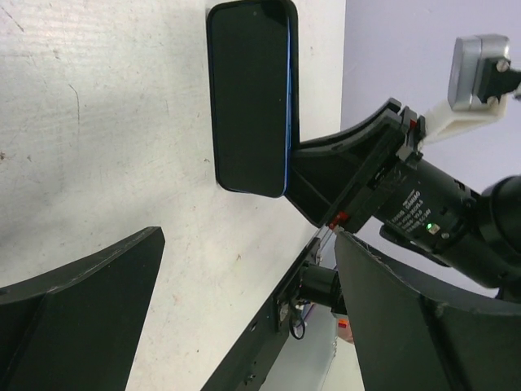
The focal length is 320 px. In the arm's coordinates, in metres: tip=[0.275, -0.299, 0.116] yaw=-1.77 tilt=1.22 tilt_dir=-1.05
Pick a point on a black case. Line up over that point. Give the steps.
Black case: pixel (295, 126)
Spot straight below the gripper: (104, 210)
Gap right in the picture: about 0.119 m
Gap up in the picture: about 0.051 m
Picture right, in the arm's axes = (cos(yaw), sin(yaw)) = (cos(-1.77), sin(-1.77)) = (-0.198, -0.980)
Picture up, in the arm's axes = (-sin(yaw), cos(yaw)) = (0.980, -0.198)
Move = gap right * picture right + gap up * picture up = 0.119 * (-0.198, -0.980) + 0.051 * (0.980, -0.198) = (0.026, -0.127) m
Target = tip + move = (0.275, -0.299) + (0.026, -0.127) = (0.301, -0.426) m
Length of the move = sqrt(0.026^2 + (-0.127)^2) = 0.130 m
Lined up before the move (within 0.02 m)? 0.130 >= 0.02, so no
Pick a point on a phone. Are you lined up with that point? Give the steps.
Phone: pixel (250, 41)
Spot straight below the gripper: (104, 210)
Gap right in the picture: about 0.103 m
Gap up in the picture: about 0.114 m
Picture right, in the arm's axes = (cos(yaw), sin(yaw)) = (cos(-1.77), sin(-1.77)) = (-0.198, -0.980)
Picture up, in the arm's axes = (-sin(yaw), cos(yaw)) = (0.980, -0.198)
Move = gap right * picture right + gap up * picture up = 0.103 * (-0.198, -0.980) + 0.114 * (0.980, -0.198) = (0.091, -0.124) m
Target = tip + move = (0.275, -0.299) + (0.091, -0.124) = (0.366, -0.423) m
Length of the move = sqrt(0.091^2 + (-0.124)^2) = 0.154 m
Lined up (within 0.02 m)? 0.154 >= 0.02, so no
